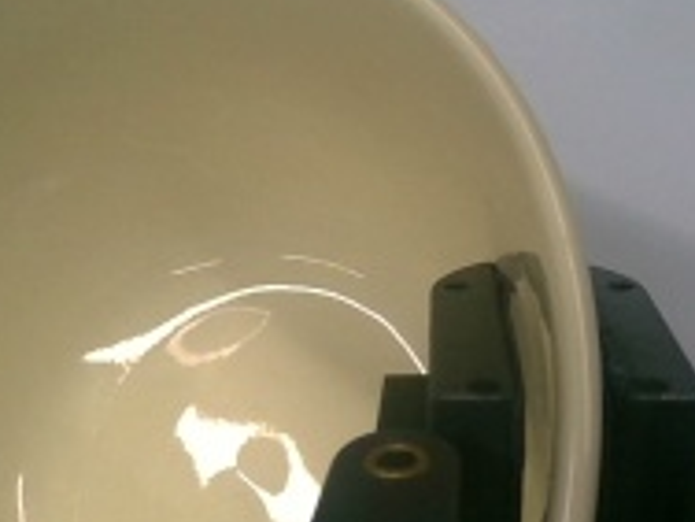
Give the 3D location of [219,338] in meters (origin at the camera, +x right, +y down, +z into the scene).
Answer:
(-0.026, 0.017, 0.177)

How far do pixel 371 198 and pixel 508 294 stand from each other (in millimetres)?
64

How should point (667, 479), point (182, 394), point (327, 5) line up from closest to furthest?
point (667, 479) → point (327, 5) → point (182, 394)

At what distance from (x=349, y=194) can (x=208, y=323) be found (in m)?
0.044

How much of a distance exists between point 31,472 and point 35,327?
0.030 m

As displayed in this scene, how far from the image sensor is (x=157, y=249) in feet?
0.591

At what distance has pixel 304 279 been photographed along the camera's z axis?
0.174 metres

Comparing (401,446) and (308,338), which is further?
(308,338)

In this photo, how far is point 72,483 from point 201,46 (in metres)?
0.094

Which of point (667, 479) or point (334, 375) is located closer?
point (667, 479)

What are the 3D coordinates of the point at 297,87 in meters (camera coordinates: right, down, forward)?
(-0.008, -0.031, 0.145)

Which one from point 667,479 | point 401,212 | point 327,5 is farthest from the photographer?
point 401,212

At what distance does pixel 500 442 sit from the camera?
2.87 inches

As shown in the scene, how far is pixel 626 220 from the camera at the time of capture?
0.152 m

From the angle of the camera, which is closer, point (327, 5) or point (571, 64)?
point (327, 5)

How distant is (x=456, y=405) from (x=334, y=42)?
71 mm

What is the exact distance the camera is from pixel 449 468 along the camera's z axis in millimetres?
68

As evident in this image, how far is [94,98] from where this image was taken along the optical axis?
0.162m

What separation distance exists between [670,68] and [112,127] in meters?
0.117

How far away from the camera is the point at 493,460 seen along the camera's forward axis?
7.3 cm

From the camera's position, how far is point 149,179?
6.87 inches

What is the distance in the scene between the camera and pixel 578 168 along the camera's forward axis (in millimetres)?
162

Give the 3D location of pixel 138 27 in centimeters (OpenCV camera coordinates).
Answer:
(-3.5, -4.0, 14.6)
